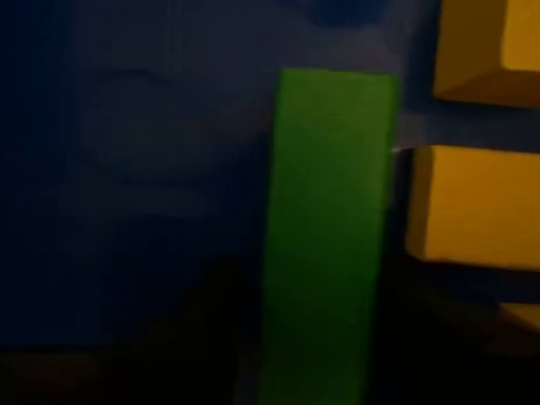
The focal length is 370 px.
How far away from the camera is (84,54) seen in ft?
0.340

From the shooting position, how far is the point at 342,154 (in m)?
0.083

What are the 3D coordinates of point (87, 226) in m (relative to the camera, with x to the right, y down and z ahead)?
(-0.054, 0.007, 0.107)

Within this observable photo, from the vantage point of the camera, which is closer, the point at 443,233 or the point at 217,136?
the point at 443,233

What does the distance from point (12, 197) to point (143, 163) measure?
4.0cm

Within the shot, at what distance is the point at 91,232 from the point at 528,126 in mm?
129

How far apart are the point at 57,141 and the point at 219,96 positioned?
1.91 inches

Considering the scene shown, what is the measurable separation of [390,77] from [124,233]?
8.3 centimetres

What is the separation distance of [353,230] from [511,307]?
0.055 m

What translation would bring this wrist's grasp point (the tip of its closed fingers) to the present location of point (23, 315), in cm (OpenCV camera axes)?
(-8.6, 1.4, 0.0)

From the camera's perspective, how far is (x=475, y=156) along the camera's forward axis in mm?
80

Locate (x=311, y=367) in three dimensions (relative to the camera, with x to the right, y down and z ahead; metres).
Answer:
(0.010, 0.041, 0.089)

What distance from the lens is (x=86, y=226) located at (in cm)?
10.7

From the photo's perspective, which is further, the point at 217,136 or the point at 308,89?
the point at 217,136

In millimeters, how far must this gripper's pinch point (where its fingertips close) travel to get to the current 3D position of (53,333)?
80

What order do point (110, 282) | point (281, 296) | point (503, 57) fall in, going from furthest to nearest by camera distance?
1. point (110, 282)
2. point (281, 296)
3. point (503, 57)

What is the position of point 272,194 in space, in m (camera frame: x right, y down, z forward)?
(0.001, -0.002, 0.086)

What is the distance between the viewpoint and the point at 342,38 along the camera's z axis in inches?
3.96

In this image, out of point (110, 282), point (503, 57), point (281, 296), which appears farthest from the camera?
point (110, 282)

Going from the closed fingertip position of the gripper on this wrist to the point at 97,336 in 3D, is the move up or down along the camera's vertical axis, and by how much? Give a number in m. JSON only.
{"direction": "down", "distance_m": 0.020}

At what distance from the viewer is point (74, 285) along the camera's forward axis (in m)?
0.108

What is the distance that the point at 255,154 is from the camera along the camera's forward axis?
0.342ft

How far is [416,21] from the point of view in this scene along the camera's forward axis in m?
0.099

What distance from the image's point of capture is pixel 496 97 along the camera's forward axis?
0.091 meters

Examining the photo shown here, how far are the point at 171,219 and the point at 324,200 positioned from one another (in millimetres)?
47

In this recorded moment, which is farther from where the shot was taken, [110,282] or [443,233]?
[110,282]

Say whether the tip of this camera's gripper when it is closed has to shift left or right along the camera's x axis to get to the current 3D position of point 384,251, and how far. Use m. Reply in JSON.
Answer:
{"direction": "right", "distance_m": 0.020}
